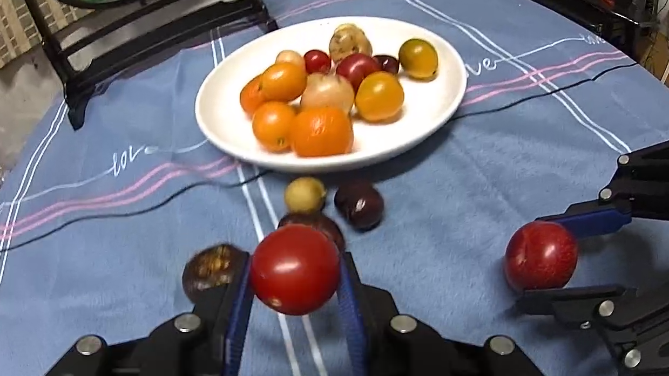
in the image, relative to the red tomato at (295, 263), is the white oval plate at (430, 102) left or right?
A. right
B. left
A
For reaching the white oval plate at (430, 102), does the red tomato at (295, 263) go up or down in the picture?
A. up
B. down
A
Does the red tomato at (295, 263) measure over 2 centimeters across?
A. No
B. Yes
B
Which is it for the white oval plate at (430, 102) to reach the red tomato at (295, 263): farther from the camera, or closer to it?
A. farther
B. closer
B
